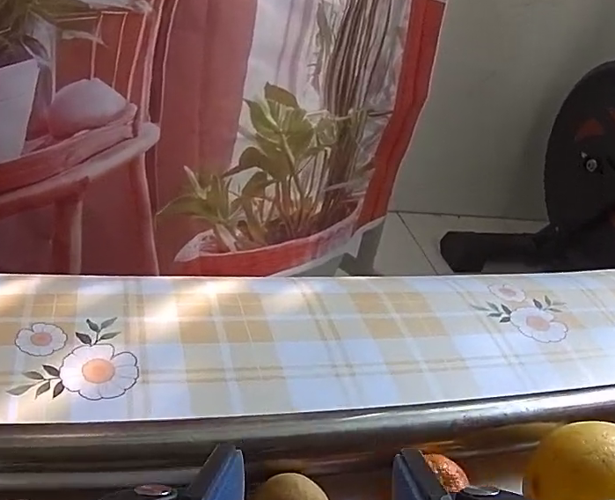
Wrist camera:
How much more distant than pixel (x=395, y=298) is pixel (x=250, y=108) in meters? Leave out the unit.
0.334
For this image, determine the depth of pixel (x=600, y=426). Report lengths in meters. Leave out the unit.
0.249
Under 1.3 m from the camera, pixel (x=172, y=127)?
Yes
What depth does the camera see pixel (x=252, y=469) at in meters? Leave out the unit.
0.247
Estimate the camera's range to pixel (x=154, y=145). Report lengths in meters. Leave out the unit.
0.653
